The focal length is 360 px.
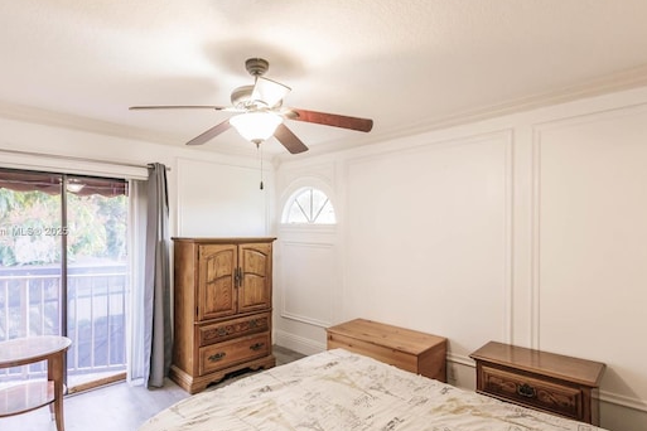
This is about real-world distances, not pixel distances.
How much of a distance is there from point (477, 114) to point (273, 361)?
3065 mm

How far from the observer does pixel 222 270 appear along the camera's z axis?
343 centimetres

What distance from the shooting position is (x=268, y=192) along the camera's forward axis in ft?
14.8

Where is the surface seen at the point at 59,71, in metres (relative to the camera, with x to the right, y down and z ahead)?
(-1.56, -0.85, 2.11)

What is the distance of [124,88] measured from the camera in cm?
238

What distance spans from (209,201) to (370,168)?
5.82ft

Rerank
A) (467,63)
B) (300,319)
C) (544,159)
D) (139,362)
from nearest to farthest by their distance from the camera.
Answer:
1. (467,63)
2. (544,159)
3. (139,362)
4. (300,319)

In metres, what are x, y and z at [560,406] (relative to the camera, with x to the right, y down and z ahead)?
(1.40, 1.14, 2.14)

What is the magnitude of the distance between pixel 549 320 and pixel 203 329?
2.81 metres

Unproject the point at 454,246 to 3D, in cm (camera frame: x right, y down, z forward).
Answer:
(110, 27, 306)

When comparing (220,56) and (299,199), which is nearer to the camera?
(220,56)

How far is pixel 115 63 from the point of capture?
2024 mm

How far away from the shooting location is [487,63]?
213 centimetres

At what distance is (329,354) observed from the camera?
254 centimetres

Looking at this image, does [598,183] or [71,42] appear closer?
[71,42]

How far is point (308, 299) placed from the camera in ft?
13.8

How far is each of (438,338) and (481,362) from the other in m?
0.62

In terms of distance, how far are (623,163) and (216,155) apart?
3.53 meters

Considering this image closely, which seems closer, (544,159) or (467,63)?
(467,63)

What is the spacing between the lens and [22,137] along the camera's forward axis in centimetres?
277

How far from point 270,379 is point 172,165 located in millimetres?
2493

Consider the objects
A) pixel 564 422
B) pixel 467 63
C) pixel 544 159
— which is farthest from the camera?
pixel 544 159

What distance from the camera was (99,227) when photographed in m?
3.33
